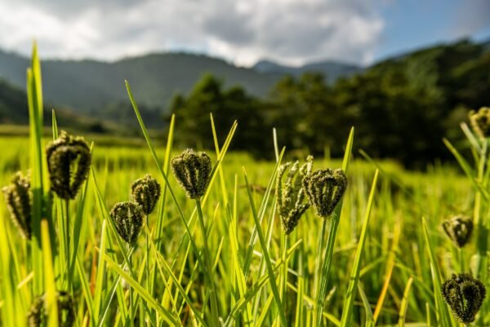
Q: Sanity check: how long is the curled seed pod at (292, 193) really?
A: Around 8 cm.
